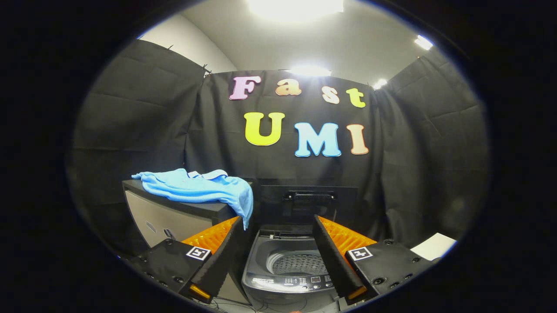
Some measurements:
Input: Distance of pixel (216, 151) relative to pixel (317, 62) (cm)? Number only.
Output: 287.5
Input: What's the camera depth reading for pixel (398, 178) (cm)? Number only.
Output: 79.8
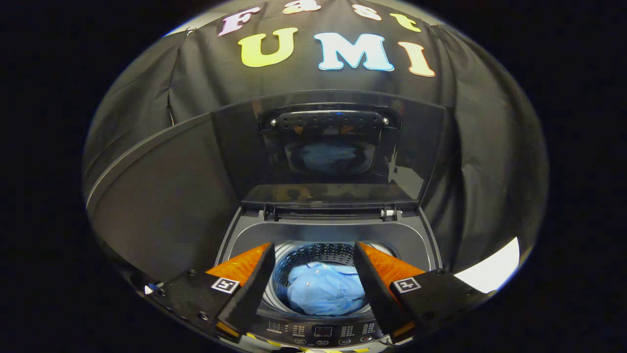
Input: Distance of pixel (221, 272) relative to pixel (371, 118) (cm)? Number only.
Output: 23.5
Input: What's the camera depth reading for pixel (371, 118) (cm)? Number only.
Output: 18.2
